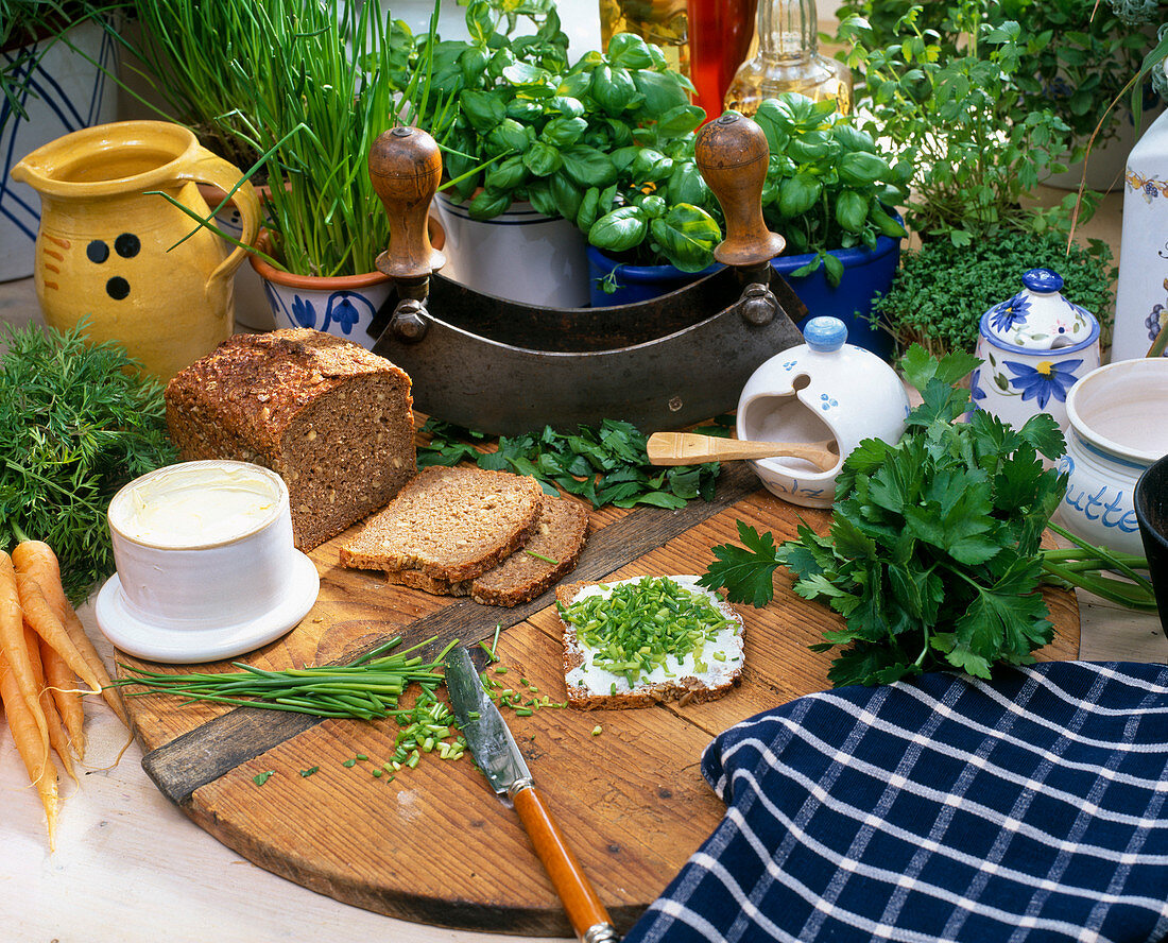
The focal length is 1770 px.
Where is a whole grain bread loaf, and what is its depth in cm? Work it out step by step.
Position in the image: (302, 422)
Edges: (179, 373), (416, 468)
Apparent size = √((416 - 179)² + (468 - 373)²) = 255 px
Real size ≈ 17.2 cm
Distance from the camera = focal length · real size / apparent size = 1770 · 17.2 / 255 = 119.4 cm
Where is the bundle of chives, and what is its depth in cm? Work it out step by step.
Position in the image: (307, 686)
Edges: (112, 686), (441, 679)
Apparent size = √((441 - 112)² + (686 - 679)²) = 329 px
Real size ≈ 20.0 cm
Distance from the camera = focal length · real size / apparent size = 1770 · 20.0 / 329 = 107.6 cm
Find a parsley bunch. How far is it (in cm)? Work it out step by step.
Position in the image: (924, 542)
Edges: (816, 647), (1053, 422)
Apparent size = √((1053 - 816)² + (647 - 422)²) = 327 px
Real size ≈ 19.4 cm
Distance from the camera = focal length · real size / apparent size = 1770 · 19.4 / 327 = 105.0 cm
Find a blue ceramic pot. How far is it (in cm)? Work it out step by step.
Position in the image: (807, 288)
Edges: (590, 276), (885, 292)
Apparent size = √((885 - 590)² + (292 - 276)²) = 295 px
Real size ≈ 22.3 cm
Distance from the camera = focal length · real size / apparent size = 1770 · 22.3 / 295 = 133.8 cm
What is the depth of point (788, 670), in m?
1.087
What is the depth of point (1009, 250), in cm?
136.9
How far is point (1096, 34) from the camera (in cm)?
147.2
